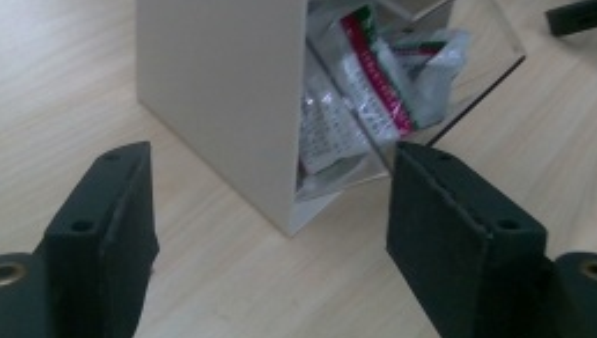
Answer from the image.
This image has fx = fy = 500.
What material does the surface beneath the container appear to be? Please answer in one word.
Wood

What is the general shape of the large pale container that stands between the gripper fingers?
The container is box-shaped, with flat sides and straight edges.

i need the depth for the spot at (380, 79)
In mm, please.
221

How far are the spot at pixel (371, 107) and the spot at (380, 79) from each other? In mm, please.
12

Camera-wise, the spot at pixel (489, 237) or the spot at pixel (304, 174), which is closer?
spot at pixel (489, 237)

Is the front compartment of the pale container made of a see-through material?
Yes, the front compartment is transparent.

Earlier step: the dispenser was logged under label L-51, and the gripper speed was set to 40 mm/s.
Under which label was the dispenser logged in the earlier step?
Label L-51

